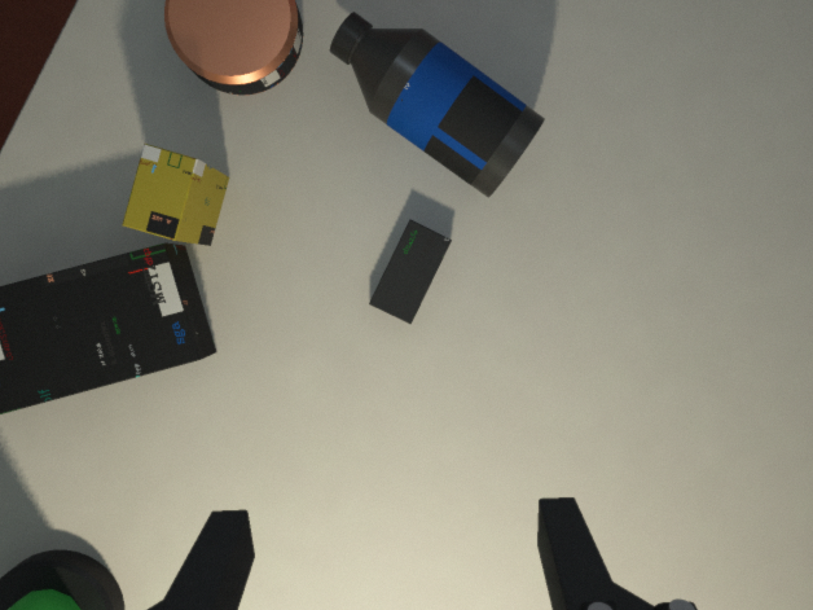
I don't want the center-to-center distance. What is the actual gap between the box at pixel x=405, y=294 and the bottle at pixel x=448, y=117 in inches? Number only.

1.5

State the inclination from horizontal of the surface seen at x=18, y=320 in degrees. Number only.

0

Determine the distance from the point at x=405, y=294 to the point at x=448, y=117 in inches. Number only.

4.9

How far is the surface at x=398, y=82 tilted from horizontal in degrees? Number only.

22

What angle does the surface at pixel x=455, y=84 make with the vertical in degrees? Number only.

76

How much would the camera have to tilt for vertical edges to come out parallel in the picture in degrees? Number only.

87

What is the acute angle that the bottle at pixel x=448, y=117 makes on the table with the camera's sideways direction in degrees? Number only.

35

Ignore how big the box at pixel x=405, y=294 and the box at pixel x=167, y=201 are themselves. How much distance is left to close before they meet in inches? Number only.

4.6

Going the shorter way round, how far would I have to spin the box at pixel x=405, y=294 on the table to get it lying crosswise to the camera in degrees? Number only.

64

